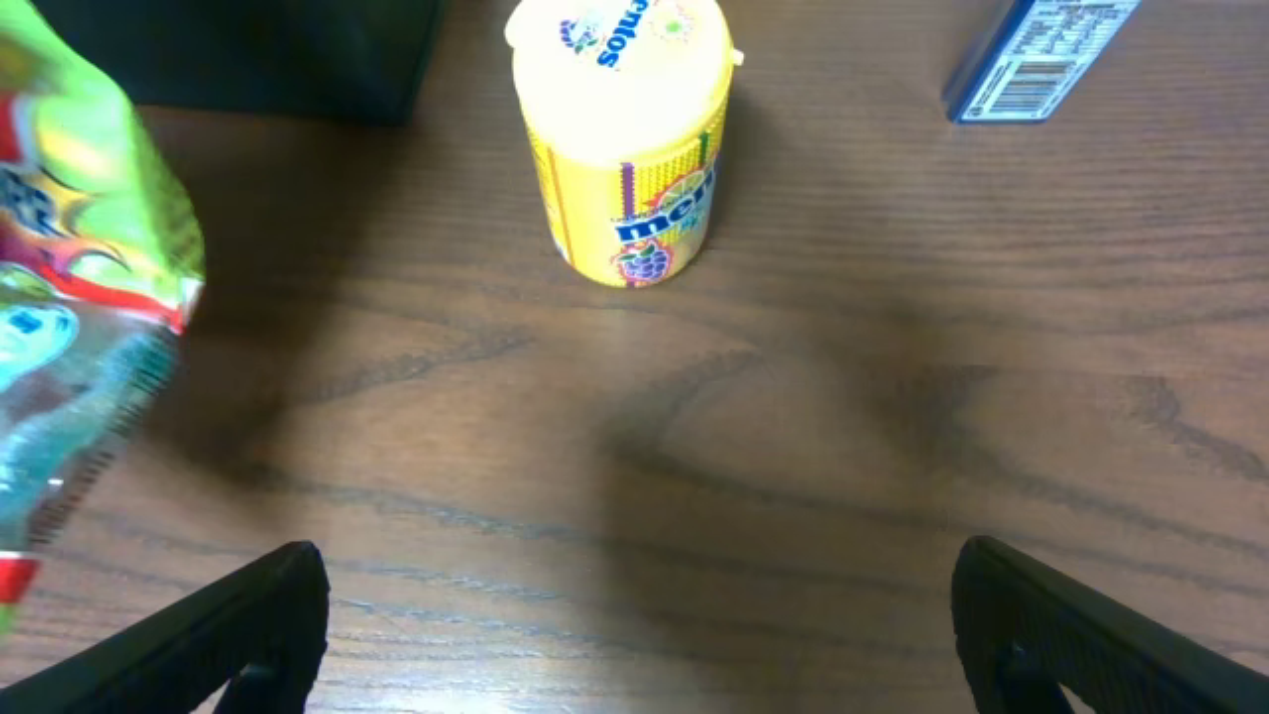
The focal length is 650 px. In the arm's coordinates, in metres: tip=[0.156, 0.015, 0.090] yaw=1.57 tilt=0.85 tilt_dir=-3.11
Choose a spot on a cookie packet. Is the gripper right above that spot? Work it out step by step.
Cookie packet: pixel (100, 227)
Spot straight below the gripper: (639, 616)
Error right in the image ≈ -0.122 m
Error up in the image ≈ 0.079 m
Image right, in the arm's axes = (cos(yaw), sin(yaw)) = (cos(1.57), sin(1.57)) = (0.001, 1.000)
Image up, in the arm's axes = (-sin(yaw), cos(yaw)) = (-1.000, 0.001)
Move = error right × image right + error up × image up = -0.122 × (0.001, 1.000) + 0.079 × (-1.000, 0.001) = (-0.079, -0.122) m
New position = tip + move = (0.156, 0.015) + (-0.079, -0.122) = (0.077, -0.107) m
Distance to move = √((-0.079)² + (-0.122)²) = 0.145 m
Lined up (within 0.02 m)? 0.145 ≥ 0.02, so no
